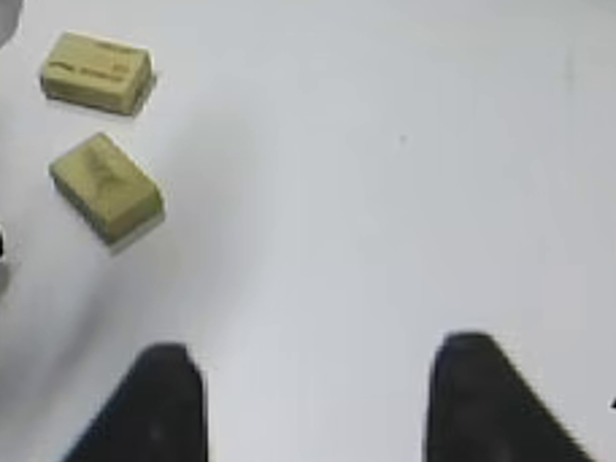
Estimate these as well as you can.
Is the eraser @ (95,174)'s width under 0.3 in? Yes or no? No
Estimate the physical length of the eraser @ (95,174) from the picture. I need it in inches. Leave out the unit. 1.3
